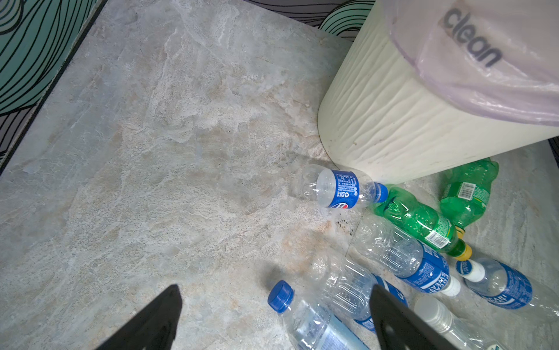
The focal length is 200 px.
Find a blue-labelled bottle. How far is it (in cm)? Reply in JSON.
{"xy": [315, 330], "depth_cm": 22.6}
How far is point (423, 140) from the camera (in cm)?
21.9
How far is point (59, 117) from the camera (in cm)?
27.5
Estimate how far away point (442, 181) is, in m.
0.415
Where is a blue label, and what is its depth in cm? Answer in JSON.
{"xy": [346, 196], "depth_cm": 28.7}
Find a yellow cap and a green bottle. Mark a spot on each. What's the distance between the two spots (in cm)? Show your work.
Yellow cap: pixel (466, 254), depth ≈ 31.8 cm
Green bottle: pixel (414, 216), depth ≈ 30.6 cm
Gap across the image ≈ 11.2 cm
Depth gap = 31.8 - 30.6 = 1.2 cm
Straight-line distance = √(gap across the image² + depth gap²) = √(11.2² + 1.2²) = 11.3 cm
